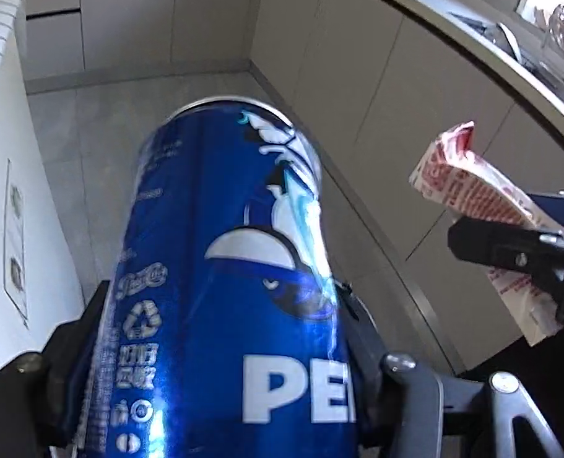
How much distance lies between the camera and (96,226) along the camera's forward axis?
112.3 cm

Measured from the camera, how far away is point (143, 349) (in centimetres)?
6.6

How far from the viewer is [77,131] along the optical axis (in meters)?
1.357

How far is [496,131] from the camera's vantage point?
0.819 metres

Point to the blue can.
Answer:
(225, 296)

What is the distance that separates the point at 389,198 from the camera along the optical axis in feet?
4.115

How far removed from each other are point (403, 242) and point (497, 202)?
114.6 centimetres

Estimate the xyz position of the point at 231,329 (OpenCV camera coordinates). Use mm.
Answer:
(-9, 19, 69)

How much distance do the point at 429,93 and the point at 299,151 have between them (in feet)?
3.375

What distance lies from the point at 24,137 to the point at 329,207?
1.132m

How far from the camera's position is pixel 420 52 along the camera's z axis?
94.5 cm

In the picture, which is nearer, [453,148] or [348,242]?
[453,148]

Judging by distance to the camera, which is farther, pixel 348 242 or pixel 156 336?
pixel 348 242

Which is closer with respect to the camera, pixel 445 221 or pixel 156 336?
pixel 156 336

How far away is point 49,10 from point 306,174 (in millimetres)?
1679

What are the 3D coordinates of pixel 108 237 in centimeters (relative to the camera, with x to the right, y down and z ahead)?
(-54.7, 3.6, 111.3)

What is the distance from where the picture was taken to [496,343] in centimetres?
94.2

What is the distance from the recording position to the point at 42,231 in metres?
0.523
